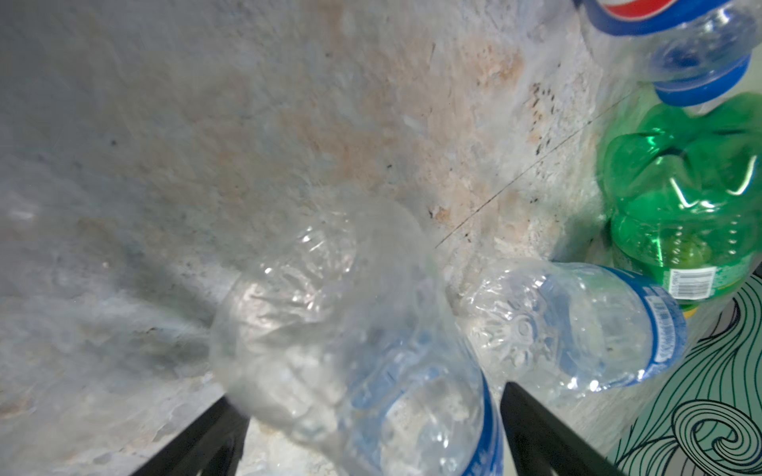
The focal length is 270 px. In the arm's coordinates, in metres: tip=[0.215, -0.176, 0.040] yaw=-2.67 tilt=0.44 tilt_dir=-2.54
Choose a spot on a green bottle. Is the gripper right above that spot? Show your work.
Green bottle: at (681, 181)
Spot straight below the gripper: (340, 333)
Error right in the image ≈ 0.161 m
Error up in the image ≈ 0.059 m
Image right, in the arm's axes = (cos(yaw), sin(yaw)) = (cos(-2.67), sin(-2.67)) = (-0.891, -0.454)
Image up, in the arm's axes = (-sin(yaw), cos(yaw)) = (0.454, -0.891)
Move = error right × image right + error up × image up = 0.161 × (-0.891, -0.454) + 0.059 × (0.454, -0.891) = (-0.117, -0.126) m
New position = tip + move = (0.215, -0.176) + (-0.117, -0.126) = (0.098, -0.302) m
Length of the move = √((-0.117)² + (-0.126)²) = 0.172 m
Lined up (within 0.02 m)? 0.172 ≥ 0.02, so no
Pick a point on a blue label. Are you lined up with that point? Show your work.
Blue label: at (662, 308)
Spot straight below the gripper: (340, 333)
Error right in the image ≈ 0.153 m
Error up in the image ≈ 0.002 m
Image right, in the arm's axes = (cos(yaw), sin(yaw)) = (cos(-2.67), sin(-2.67)) = (-0.891, -0.454)
Image up, in the arm's axes = (-sin(yaw), cos(yaw)) = (0.454, -0.891)
Move = error right × image right + error up × image up = 0.153 × (-0.891, -0.454) + 0.002 × (0.454, -0.891) = (-0.135, -0.071) m
New position = tip + move = (0.215, -0.176) + (-0.135, -0.071) = (0.080, -0.247) m
Length of the move = √((-0.135)² + (-0.071)²) = 0.153 m
Lined up (within 0.02 m)? 0.153 ≥ 0.02, so no
